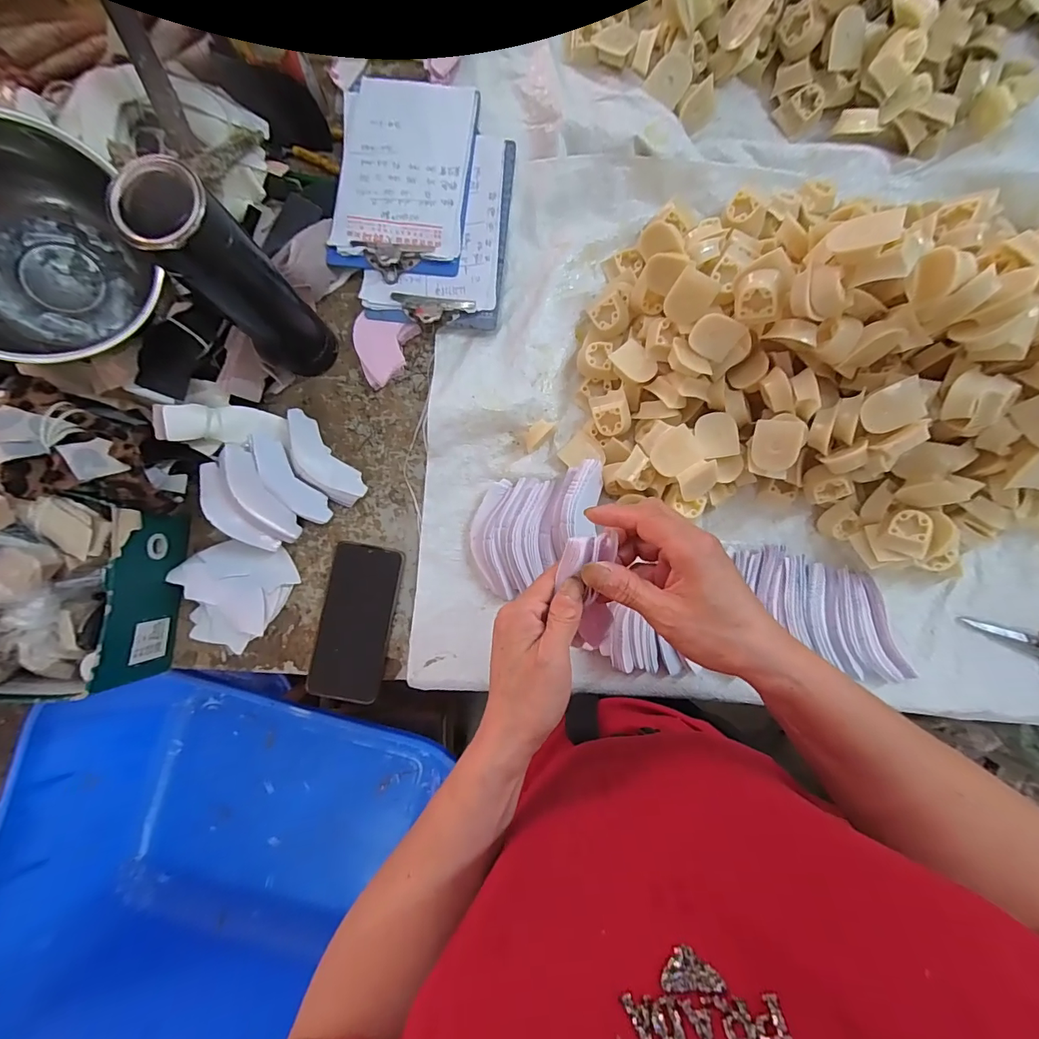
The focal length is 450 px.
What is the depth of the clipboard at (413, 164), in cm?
51.1
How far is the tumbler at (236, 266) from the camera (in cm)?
39.9
